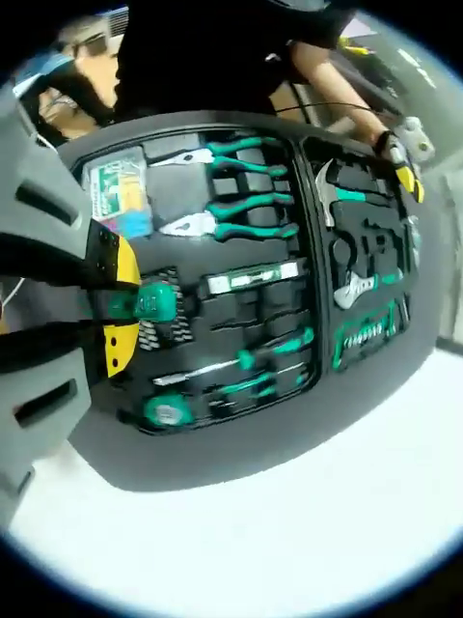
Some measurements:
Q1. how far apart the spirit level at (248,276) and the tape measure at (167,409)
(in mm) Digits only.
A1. 185

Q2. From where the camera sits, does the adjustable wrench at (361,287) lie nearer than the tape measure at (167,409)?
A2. No

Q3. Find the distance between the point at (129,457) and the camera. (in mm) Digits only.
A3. 243

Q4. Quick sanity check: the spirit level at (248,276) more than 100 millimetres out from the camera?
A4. Yes

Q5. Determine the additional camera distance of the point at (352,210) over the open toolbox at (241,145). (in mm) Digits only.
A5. 52

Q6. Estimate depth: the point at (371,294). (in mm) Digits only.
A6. 281

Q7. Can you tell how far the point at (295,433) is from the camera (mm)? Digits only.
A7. 328

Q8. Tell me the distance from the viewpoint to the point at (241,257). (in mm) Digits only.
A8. 214

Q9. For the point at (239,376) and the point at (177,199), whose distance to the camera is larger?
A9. point at (239,376)

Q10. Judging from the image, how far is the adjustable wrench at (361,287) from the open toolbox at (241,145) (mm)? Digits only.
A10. 260

